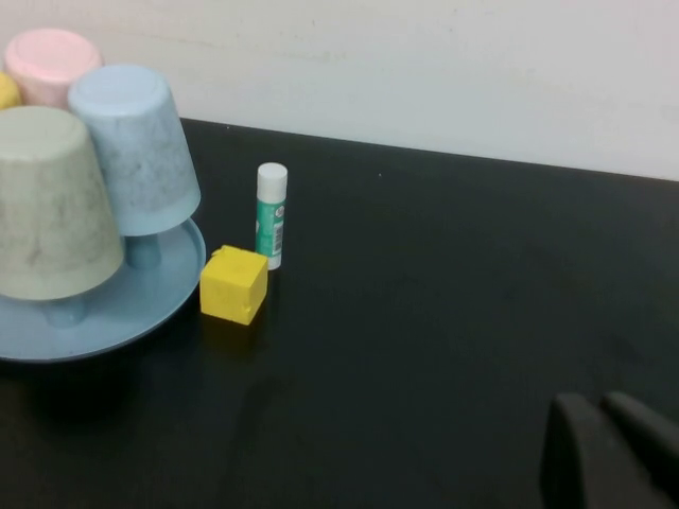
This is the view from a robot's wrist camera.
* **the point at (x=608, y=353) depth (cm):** 41.9
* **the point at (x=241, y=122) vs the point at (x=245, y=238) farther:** point at (x=241, y=122)
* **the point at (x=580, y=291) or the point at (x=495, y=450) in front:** point at (x=495, y=450)
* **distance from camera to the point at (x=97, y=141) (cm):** 33.6
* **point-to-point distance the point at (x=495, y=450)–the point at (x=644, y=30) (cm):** 36.8
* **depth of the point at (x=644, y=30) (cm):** 51.5
